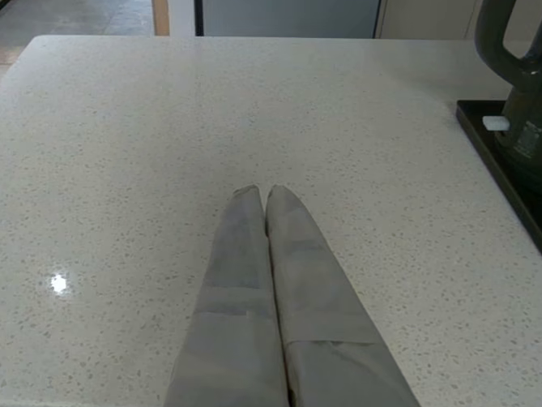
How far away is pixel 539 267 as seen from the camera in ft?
1.454

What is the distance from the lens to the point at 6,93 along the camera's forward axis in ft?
2.048

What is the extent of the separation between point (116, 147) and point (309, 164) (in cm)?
20.3

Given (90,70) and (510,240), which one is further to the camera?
(90,70)

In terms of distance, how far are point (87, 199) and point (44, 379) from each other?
18.9 cm

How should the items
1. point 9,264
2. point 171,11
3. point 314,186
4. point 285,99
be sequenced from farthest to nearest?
point 171,11 > point 285,99 > point 314,186 > point 9,264

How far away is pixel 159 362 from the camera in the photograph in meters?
0.346

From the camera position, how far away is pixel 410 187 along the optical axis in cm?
51.8

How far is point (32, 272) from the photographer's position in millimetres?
401

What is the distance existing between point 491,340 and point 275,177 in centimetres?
23.8

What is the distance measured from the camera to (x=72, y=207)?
46.3 cm

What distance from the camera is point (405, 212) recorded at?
48.9cm

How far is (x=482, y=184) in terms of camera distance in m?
0.528

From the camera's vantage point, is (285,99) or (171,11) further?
(171,11)

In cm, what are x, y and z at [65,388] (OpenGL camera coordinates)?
(-13.5, -12.1, -32.5)

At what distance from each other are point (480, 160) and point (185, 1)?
5.242 ft

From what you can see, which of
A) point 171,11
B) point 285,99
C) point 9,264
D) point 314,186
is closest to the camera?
point 9,264

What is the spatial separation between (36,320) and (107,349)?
0.205 feet

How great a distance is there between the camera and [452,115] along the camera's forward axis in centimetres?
63.0

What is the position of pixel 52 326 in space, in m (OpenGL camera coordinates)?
(-0.159, -0.089, -0.363)

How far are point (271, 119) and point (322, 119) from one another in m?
0.058

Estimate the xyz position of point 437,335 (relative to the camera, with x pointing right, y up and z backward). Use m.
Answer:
(0.118, -0.094, -0.382)

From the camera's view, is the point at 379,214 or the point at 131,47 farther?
the point at 131,47
